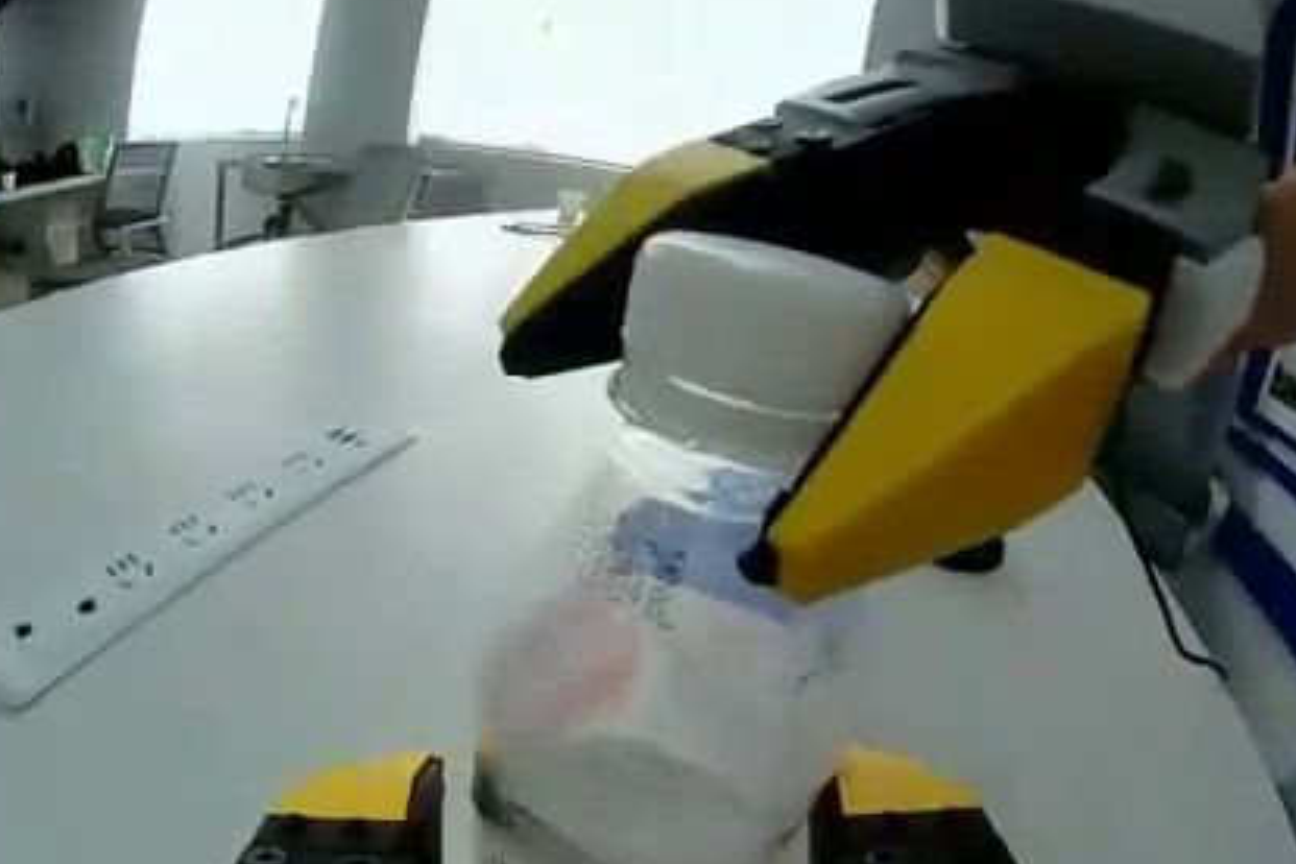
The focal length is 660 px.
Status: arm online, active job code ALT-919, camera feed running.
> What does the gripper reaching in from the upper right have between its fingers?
It has the white cap of a clear plastic bottle between its fingers.
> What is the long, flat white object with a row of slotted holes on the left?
It is a power strip.
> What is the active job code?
The active job code is ALT-919.
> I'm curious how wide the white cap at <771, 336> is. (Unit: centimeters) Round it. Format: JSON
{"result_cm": 3}
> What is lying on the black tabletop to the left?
The tabletop is white, not black; a power strip is on it.
